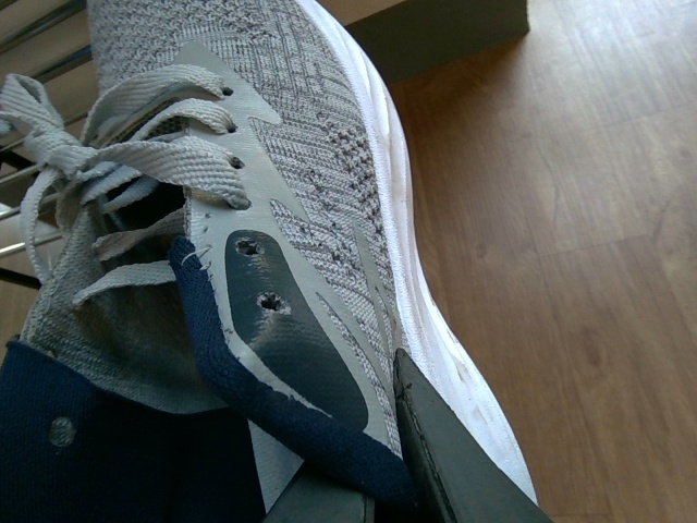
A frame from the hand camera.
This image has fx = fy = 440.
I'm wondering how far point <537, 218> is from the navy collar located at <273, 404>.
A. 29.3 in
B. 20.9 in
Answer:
B. 20.9 in
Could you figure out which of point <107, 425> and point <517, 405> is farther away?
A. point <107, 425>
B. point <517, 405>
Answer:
B. point <517, 405>
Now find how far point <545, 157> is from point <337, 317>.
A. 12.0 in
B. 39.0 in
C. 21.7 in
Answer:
C. 21.7 in
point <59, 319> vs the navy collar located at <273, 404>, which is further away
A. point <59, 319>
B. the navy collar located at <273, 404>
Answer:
A. point <59, 319>
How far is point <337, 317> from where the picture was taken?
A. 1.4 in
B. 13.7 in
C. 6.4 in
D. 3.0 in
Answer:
D. 3.0 in
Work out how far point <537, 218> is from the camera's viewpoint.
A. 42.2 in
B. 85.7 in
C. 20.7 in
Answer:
C. 20.7 in
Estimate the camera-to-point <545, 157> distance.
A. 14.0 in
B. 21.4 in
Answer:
B. 21.4 in
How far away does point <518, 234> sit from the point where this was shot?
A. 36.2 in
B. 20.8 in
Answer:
B. 20.8 in
